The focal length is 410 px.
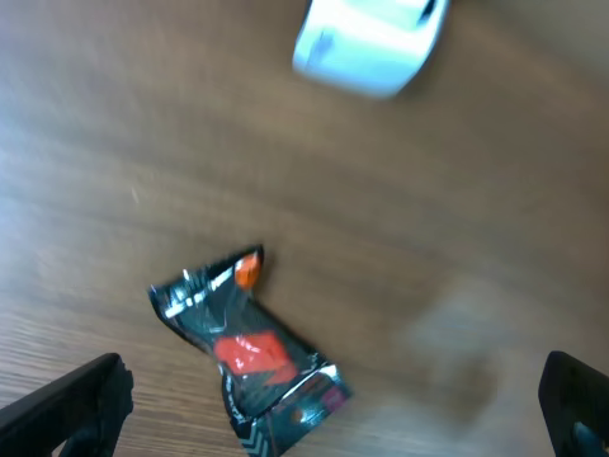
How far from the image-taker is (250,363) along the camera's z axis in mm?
270

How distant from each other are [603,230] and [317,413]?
338mm

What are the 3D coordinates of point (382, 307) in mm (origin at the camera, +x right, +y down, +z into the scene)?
(62, 62, 320)

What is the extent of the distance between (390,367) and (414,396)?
3.4 cm

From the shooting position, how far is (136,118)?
0.915ft

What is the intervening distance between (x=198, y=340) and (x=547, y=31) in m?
0.416

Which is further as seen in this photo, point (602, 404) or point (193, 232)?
point (193, 232)

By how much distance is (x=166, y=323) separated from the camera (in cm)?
26.1

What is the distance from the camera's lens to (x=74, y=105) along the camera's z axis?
269mm

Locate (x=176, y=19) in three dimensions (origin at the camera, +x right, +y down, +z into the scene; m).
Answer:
(-0.087, -0.144, 0.289)

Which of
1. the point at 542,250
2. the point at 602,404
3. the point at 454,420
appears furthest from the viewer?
the point at 542,250

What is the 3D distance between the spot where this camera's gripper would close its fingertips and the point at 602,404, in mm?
54

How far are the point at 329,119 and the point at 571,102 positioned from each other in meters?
0.262

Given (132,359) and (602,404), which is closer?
(602,404)

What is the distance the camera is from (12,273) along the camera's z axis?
255 mm

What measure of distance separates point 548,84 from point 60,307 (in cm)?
44.8

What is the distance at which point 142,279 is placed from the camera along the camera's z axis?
27.4 centimetres

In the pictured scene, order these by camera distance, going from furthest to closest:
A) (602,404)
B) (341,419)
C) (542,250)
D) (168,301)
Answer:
1. (542,250)
2. (341,419)
3. (168,301)
4. (602,404)

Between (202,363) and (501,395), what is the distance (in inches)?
10.12

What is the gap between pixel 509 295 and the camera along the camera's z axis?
356mm

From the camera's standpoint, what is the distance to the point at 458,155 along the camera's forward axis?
1.142ft

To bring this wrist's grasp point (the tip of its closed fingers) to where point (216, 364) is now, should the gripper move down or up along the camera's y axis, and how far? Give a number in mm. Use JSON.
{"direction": "down", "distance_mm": 59}

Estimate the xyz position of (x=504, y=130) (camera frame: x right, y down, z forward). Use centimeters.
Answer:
(18.4, -9.0, 36.4)

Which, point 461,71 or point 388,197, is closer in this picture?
point 388,197

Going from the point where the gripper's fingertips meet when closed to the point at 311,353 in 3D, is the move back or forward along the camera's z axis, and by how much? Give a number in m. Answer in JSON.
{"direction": "forward", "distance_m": 0.198}

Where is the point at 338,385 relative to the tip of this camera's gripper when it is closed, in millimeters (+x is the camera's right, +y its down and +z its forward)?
(18, 78, 196)

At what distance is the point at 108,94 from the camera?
0.902ft
